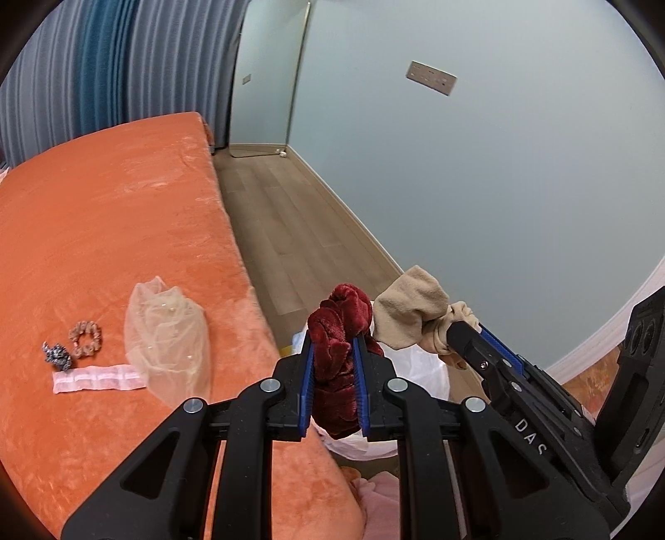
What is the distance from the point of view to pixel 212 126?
1524mm

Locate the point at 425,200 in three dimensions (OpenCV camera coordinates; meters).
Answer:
(0.391, -0.298, 1.011)

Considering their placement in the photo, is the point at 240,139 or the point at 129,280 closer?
the point at 129,280

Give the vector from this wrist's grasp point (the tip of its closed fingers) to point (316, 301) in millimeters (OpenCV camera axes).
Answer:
(-72, 95, 930)

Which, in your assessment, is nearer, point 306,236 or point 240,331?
point 240,331

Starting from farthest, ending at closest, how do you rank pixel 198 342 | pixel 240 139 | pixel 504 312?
pixel 240 139
pixel 504 312
pixel 198 342

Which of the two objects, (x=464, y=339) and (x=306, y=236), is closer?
(x=464, y=339)

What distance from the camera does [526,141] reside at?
1.889 ft

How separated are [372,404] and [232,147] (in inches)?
83.31

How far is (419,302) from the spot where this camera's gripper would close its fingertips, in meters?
0.056

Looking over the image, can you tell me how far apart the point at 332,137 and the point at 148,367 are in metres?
1.534

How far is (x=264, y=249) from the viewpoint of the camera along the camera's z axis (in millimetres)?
1182

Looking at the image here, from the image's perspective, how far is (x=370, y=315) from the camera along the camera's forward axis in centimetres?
12.6

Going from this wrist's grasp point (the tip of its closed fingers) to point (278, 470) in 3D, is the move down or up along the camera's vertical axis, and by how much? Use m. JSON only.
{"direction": "down", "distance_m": 0.219}

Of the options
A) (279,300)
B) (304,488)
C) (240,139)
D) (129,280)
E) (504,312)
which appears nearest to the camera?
(304,488)

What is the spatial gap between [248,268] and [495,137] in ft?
3.645

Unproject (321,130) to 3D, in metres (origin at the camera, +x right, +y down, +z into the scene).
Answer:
(-0.076, -0.915, 1.504)

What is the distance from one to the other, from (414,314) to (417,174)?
3.313 ft

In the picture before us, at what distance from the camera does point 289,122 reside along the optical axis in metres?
1.847

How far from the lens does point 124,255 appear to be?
0.394 metres

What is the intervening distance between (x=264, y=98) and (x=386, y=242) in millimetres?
1470

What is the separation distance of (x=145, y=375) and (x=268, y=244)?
98.6 centimetres

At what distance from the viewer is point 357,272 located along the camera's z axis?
48.93 inches

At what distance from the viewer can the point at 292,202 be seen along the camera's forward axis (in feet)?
4.942

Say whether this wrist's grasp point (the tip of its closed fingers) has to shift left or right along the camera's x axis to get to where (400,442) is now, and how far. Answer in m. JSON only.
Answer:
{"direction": "right", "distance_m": 0.019}

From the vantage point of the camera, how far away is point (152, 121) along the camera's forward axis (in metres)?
0.893

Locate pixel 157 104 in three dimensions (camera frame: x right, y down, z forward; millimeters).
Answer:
(-1223, -1151, 1176)
